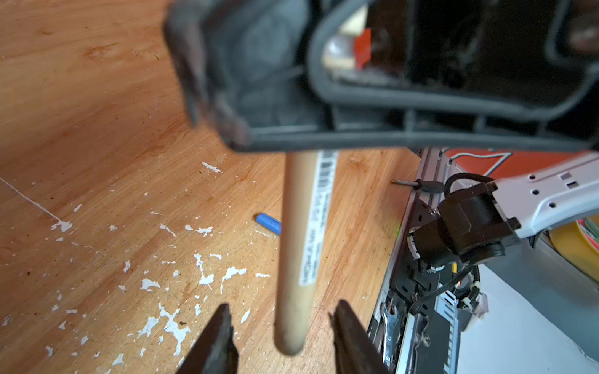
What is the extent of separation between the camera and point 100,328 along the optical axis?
23.5 centimetres

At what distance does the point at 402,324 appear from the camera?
1.258 feet

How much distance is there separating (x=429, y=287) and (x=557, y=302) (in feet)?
1.098

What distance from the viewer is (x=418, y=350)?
1.217 feet

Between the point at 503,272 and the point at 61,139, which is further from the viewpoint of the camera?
the point at 503,272

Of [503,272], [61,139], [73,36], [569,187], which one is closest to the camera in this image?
[61,139]

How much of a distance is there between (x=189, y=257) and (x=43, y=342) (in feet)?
0.440

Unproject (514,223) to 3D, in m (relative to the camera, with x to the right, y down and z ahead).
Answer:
(0.258, 0.040, 0.337)

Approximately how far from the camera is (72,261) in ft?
0.806

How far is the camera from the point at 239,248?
0.328 metres

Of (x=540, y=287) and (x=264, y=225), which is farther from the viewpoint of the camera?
(x=540, y=287)

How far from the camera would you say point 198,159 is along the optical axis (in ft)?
1.188

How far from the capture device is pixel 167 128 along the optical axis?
363mm

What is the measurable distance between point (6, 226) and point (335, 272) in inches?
14.72

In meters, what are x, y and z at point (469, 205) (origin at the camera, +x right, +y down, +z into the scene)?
(0.228, 0.022, 0.371)

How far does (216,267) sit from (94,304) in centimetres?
12.0

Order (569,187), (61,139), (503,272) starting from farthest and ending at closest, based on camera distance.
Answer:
(503,272)
(569,187)
(61,139)

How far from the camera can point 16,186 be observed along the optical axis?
0.251m

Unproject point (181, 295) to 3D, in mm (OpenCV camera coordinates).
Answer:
(-129, 109, 276)

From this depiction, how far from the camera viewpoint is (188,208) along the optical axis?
322 mm

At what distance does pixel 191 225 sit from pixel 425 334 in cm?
34.8

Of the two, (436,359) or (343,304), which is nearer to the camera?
(343,304)

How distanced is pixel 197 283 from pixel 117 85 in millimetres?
301
